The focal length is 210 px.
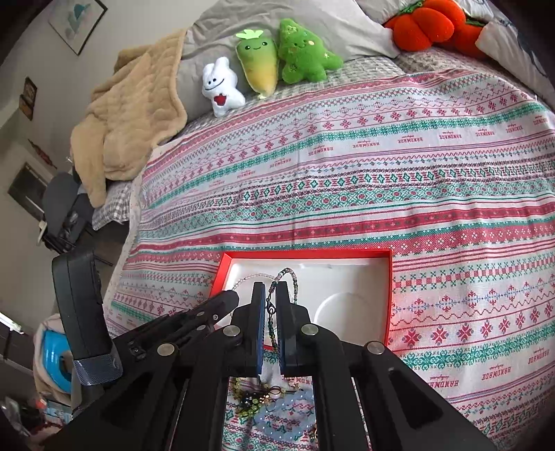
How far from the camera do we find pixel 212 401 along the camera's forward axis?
4.2 centimetres

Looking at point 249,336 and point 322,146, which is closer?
point 249,336

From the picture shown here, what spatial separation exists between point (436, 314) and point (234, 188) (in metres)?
0.34

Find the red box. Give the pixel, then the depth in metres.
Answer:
(390,295), 0.137 metres

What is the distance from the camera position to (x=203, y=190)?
1.402 ft

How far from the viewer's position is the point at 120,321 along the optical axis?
0.36 m

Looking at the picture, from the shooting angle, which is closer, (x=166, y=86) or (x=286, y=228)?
(x=286, y=228)

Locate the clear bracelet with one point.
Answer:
(250, 278)

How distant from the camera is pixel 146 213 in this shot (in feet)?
1.70

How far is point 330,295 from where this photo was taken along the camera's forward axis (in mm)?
183

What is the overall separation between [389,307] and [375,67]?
1.938 feet

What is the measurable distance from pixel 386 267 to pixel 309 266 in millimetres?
74

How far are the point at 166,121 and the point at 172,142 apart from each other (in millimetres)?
236

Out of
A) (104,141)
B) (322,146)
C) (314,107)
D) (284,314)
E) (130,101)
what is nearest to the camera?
(284,314)

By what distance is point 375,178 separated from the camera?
246mm

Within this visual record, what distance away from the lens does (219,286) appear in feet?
0.76

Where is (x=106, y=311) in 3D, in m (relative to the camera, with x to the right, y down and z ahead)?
(-0.455, 0.212, 0.428)

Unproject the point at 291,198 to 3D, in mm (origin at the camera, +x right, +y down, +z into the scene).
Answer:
(28, -48, 285)

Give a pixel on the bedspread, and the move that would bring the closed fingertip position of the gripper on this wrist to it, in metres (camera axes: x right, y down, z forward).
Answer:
(382, 180), offset (0.141, -0.105, 0.112)

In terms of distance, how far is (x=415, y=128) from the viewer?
238 millimetres
